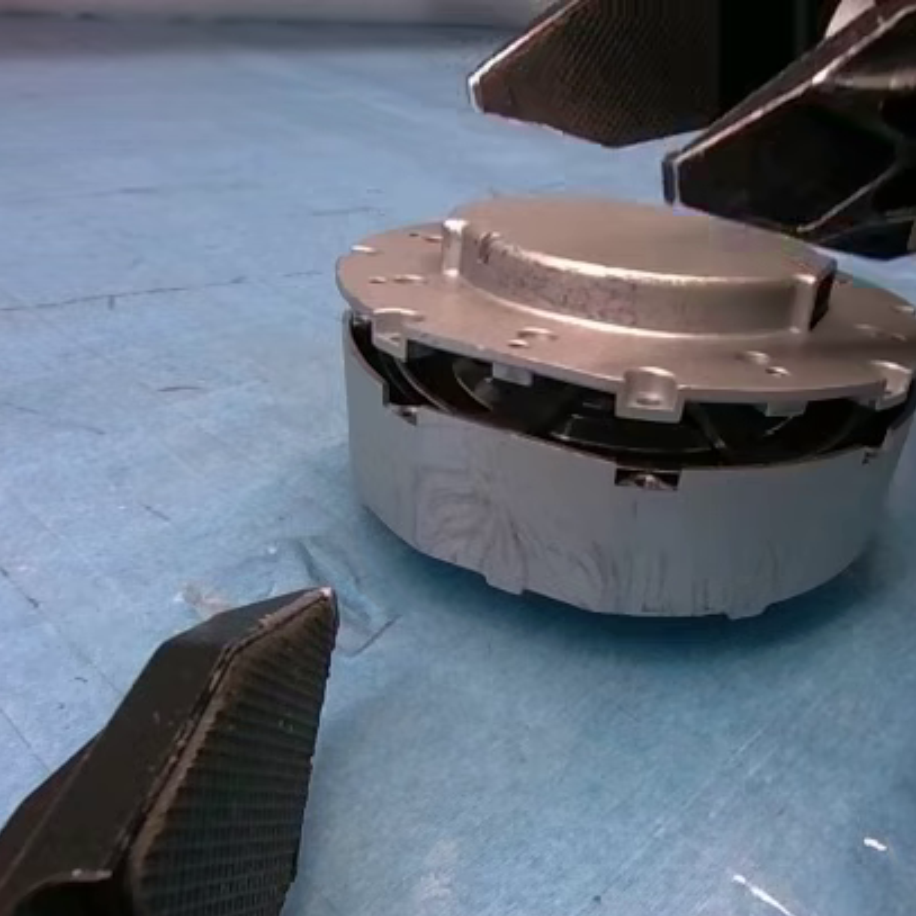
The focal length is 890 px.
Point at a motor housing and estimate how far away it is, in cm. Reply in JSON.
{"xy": [624, 507], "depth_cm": 11.0}
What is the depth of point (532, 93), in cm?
14.0
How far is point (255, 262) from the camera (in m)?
0.236
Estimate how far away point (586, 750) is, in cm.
11.2
